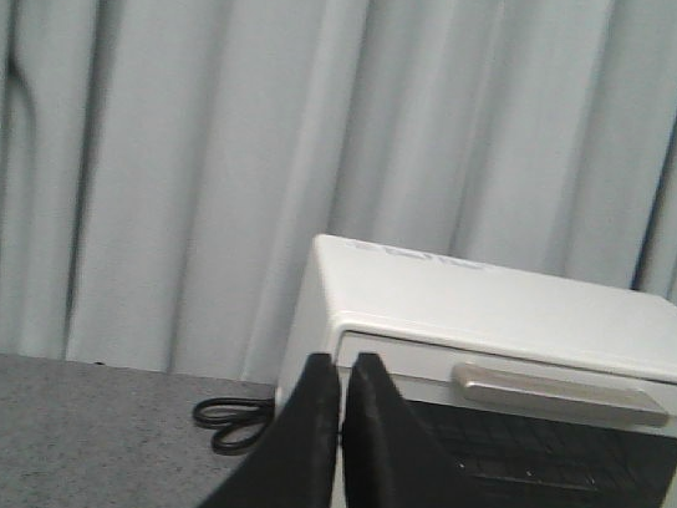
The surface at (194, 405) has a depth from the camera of 62cm.
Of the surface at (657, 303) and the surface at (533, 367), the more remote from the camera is the surface at (657, 303).
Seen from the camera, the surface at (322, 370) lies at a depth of 10cm.
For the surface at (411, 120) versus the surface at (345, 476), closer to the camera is the surface at (345, 476).
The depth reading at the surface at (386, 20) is 62cm.
